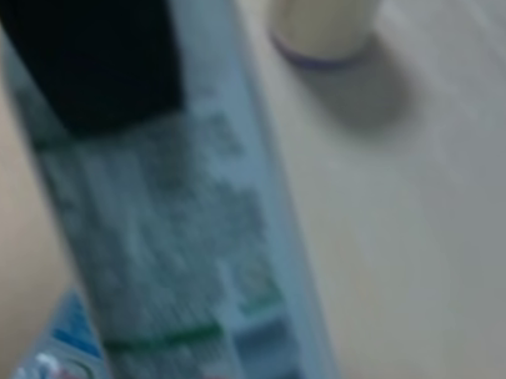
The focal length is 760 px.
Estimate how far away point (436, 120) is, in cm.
48.0
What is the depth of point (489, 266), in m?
0.441
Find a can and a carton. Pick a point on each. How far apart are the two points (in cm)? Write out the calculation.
Can: pixel (322, 11), depth ≈ 45.5 cm
Carton: pixel (60, 373), depth ≈ 33.0 cm
Gap in the image plane ≈ 23.0 cm
Depth gap = 45.5 - 33.0 = 12.5 cm
Straight-line distance = sqrt(gap in the image plane^2 + depth gap^2) = sqrt(23.0^2 + 12.5^2) = 26.2 cm
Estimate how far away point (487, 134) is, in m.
0.484
